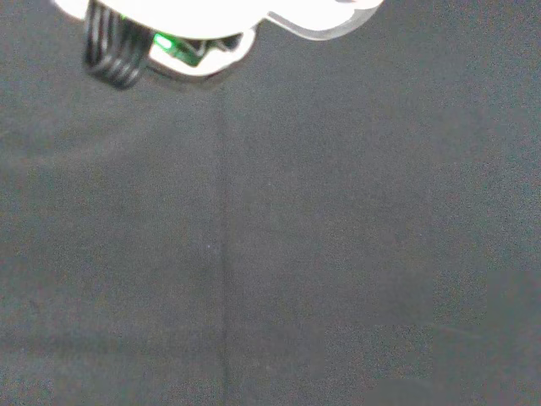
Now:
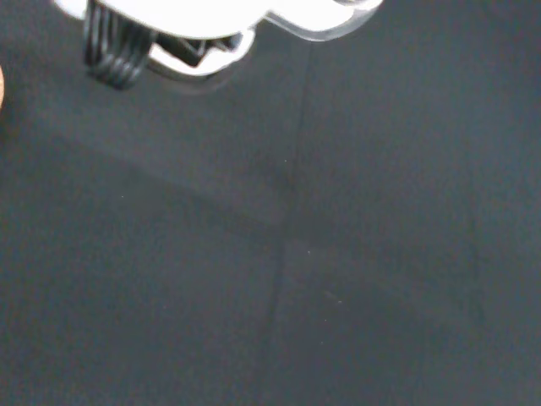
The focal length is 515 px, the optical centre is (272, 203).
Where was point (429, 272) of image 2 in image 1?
[466, 333]
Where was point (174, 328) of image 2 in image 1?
out of view
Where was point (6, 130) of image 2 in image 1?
out of view
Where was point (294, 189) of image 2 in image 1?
[231, 286]
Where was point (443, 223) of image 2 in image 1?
[470, 254]
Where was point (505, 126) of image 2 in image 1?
[527, 93]
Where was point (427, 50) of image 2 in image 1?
[393, 34]
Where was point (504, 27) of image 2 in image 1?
out of view
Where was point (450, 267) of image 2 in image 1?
[496, 314]
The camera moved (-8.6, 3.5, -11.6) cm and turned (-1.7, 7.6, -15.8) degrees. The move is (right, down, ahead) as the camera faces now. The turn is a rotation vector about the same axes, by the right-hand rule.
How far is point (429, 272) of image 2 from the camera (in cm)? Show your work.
Match in image 1: (466, 333)
Lens distortion: small
With the camera's turn undone = (466, 333) rotated by (1.7, -7.6, 15.8) degrees = (353, 349)
Shift in y = 349 - 272 = 77 px
Pixels from centre = 349 - 203 = 146 px
Depth = (focal length · move down - pixels from centre · move ahead) / shift = (515 · 3.5 - 146 · (-11.6)) / 77 = (1802.5 - (-1693.6)) / 77 = 3496.1 / 77 = 45.4 cm
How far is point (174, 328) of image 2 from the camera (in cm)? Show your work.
Match in image 1: out of view, so can't triangulate
Depth ≈ 30.8 cm
